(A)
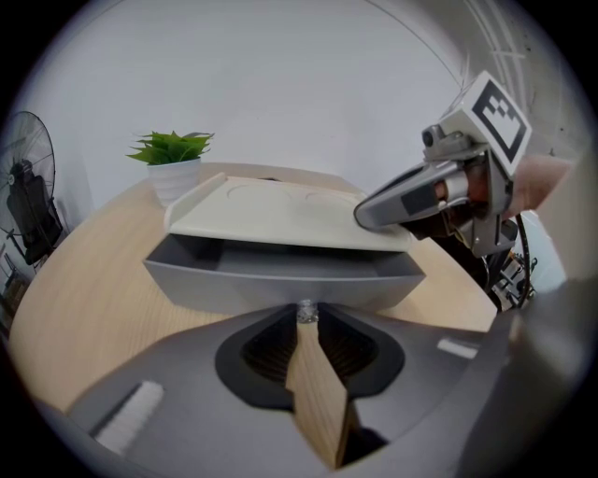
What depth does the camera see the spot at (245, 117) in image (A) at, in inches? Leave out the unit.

22.2

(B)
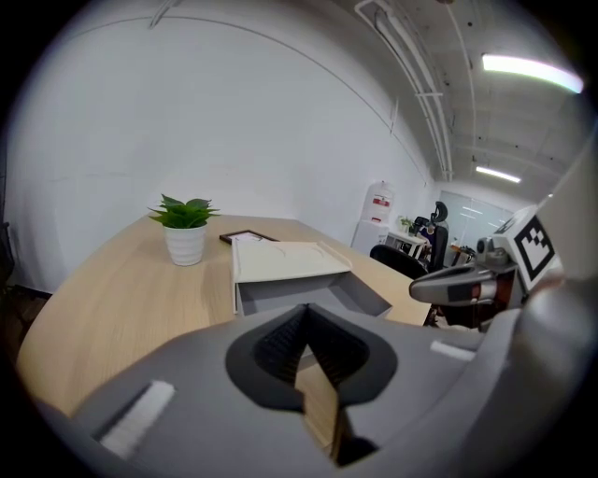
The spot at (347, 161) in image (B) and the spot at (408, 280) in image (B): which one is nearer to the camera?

spot at (408, 280) in image (B)

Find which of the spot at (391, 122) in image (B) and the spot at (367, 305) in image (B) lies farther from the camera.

spot at (391, 122) in image (B)

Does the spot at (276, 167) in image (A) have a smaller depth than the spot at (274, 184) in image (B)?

yes

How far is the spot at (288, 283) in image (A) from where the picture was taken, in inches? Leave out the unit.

3.7

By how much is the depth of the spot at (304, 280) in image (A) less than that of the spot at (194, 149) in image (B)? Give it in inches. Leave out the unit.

20.0

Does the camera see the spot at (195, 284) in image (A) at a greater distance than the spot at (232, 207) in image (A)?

no

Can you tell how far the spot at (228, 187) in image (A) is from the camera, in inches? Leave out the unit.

6.6

